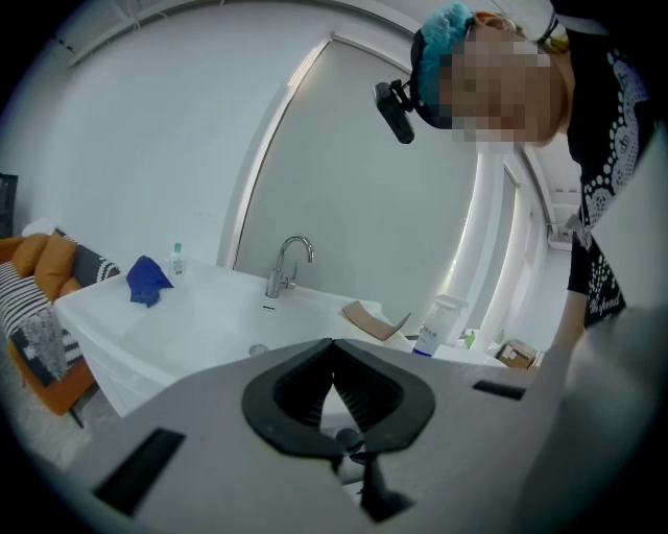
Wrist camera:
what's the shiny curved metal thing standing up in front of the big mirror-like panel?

It's a faucet with a curved spout.

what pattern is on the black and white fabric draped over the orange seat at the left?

It has black and white stripes.

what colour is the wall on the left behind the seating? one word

White

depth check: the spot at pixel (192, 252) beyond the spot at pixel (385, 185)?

no

